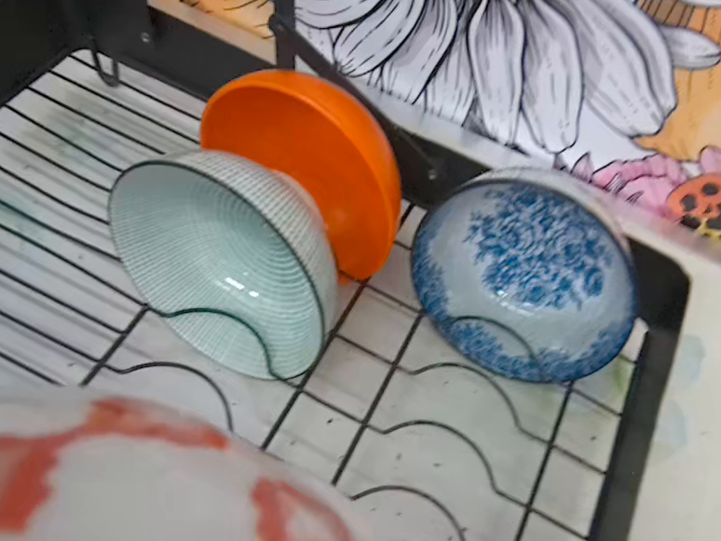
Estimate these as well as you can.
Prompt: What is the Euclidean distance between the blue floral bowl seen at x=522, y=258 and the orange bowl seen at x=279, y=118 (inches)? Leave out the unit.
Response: 5.8

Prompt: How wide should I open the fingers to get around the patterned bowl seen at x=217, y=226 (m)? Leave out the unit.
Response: 0.115

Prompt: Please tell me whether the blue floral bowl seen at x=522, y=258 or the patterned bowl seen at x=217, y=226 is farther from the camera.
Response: blue floral bowl

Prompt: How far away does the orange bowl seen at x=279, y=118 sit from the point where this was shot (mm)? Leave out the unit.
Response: 308

